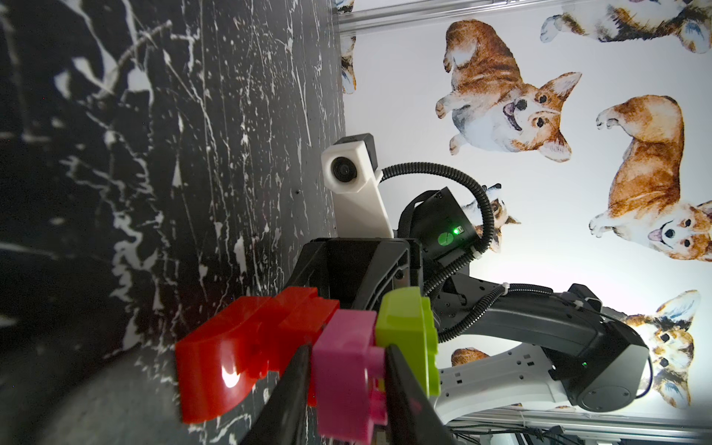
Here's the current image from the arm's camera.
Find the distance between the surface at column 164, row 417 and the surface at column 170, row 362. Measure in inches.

Approx. 0.7 inches.

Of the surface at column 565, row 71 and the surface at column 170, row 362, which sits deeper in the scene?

The surface at column 565, row 71.

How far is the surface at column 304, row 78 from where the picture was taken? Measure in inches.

Approx. 11.2 inches.

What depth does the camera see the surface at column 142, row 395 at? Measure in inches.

Approx. 3.3 inches.

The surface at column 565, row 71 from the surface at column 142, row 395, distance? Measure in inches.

Approx. 37.0 inches.

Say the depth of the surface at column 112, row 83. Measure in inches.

Approx. 3.0 inches.

